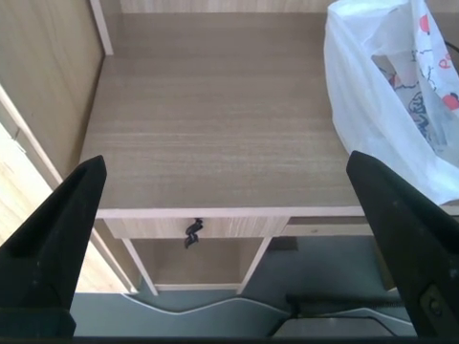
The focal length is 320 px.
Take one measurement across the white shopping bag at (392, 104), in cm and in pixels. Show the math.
Physical size: about 20.7 cm
Edge pixels: (337, 129), (456, 75)
Size in the image = sqrt((456 - 337)^2 + (129 - 75)^2) = 131 px
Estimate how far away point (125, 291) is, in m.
0.975
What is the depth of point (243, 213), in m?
0.432
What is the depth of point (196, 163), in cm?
46.5
